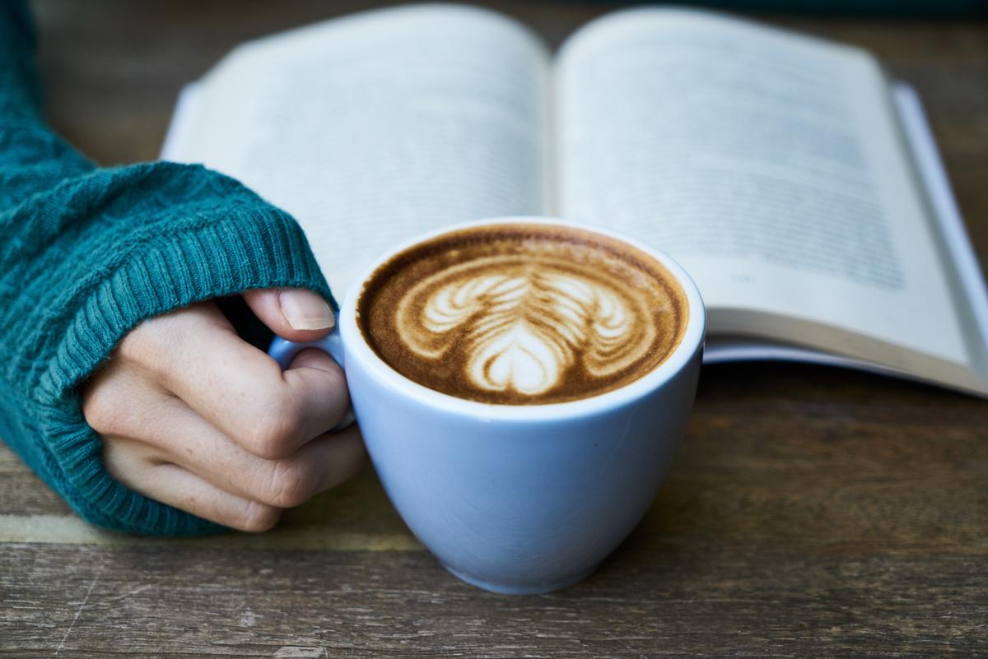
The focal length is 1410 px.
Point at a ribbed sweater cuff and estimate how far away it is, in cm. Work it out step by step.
Location: (144, 298)
Opposite edges: (61, 490), (257, 203)
Size in the image = sqrt((257 - 61)**2 + (490 - 203)**2) = 348 px
Actual size ~ 9.7 cm
Distance from the camera = focal length * actual size / size in the image = 1410 * 9.7 / 348 = 39.3 cm
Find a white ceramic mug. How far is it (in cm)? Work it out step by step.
Location: (519, 454)
Opposite edges: (281, 365), (670, 460)
Size in the image = sqrt((670 - 281)**2 + (460 - 365)**2) = 400 px
Actual size ~ 10.5 cm
Distance from the camera = focal length * actual size / size in the image = 1410 * 10.5 / 400 = 37.0 cm
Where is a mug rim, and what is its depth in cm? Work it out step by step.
Location: (547, 407)
Opposite edges: (342, 340), (705, 333)
Size in the image = sqrt((705 - 342)**2 + (340 - 333)**2) = 363 px
Actual size ~ 9.3 cm
Distance from the camera = focal length * actual size / size in the image = 1410 * 9.3 / 363 = 36.1 cm
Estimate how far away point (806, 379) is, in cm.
49.9
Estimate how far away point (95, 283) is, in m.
0.395
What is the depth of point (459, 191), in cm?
52.9
